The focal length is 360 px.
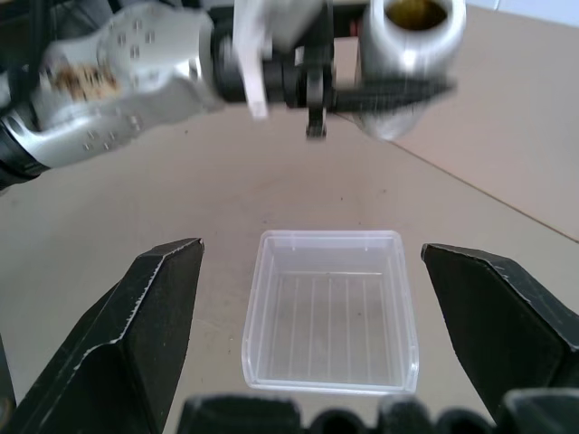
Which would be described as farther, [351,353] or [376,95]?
[351,353]

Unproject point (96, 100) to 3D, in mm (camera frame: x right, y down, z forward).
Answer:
(-105, -64, 197)

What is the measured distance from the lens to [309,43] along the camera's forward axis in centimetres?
18.1

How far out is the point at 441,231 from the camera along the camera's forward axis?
312mm

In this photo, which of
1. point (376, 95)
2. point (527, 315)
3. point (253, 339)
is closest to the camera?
point (527, 315)

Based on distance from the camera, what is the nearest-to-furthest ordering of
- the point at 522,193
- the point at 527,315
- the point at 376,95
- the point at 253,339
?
1. the point at 527,315
2. the point at 376,95
3. the point at 253,339
4. the point at 522,193

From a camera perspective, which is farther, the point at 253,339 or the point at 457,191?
the point at 457,191

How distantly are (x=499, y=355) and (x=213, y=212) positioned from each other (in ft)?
0.980

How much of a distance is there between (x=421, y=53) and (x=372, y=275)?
17.2 centimetres

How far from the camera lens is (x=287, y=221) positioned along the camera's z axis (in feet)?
1.093

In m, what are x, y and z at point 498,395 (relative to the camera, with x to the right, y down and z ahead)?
(0.043, 0.036, 0.073)

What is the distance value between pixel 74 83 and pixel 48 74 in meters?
0.016

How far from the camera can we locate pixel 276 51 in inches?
7.18

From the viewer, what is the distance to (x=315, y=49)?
0.181m

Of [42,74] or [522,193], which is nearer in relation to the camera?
[42,74]

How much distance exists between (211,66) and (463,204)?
0.838 feet

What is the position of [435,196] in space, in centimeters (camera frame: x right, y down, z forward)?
(14.1, -1.9, 33.9)

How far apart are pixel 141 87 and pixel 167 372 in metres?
0.161

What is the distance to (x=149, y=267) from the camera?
0.237 feet

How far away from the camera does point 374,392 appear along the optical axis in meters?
0.233

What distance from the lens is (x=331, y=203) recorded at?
1.122 ft

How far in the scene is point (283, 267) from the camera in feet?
0.949

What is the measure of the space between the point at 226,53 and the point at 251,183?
0.187 metres
